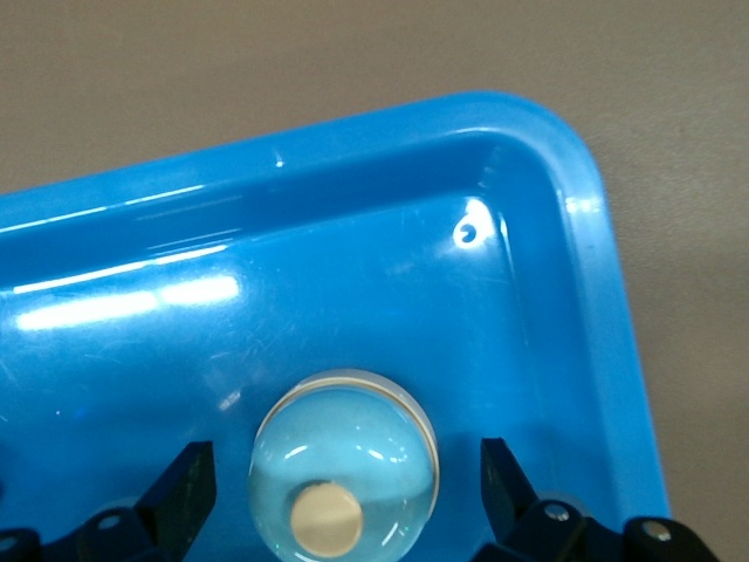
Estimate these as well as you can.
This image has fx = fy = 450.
> In the gripper frame, how far must I translate up or down so I'm aligned with the tray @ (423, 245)?
1. up 7.3 cm
2. down 7.3 cm
1.
> how much to nudge the hand left or right for the tray
1. right 2.7 cm
2. left 2.7 cm
1.
